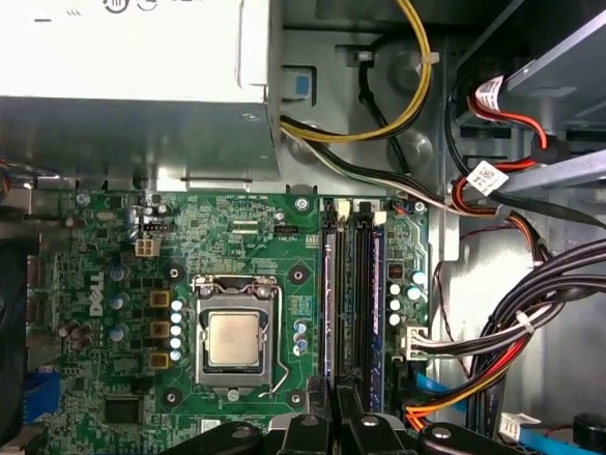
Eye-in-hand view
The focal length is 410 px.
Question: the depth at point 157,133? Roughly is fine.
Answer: Depth: 15 cm.

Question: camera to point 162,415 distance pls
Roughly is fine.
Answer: The depth is 25 cm.

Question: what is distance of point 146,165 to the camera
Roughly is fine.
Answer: Point 146,165 sits about 21 cm away.

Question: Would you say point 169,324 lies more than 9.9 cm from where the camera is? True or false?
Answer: true

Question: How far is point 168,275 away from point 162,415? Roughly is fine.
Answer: roughly 8 cm

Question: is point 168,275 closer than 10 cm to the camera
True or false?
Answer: false

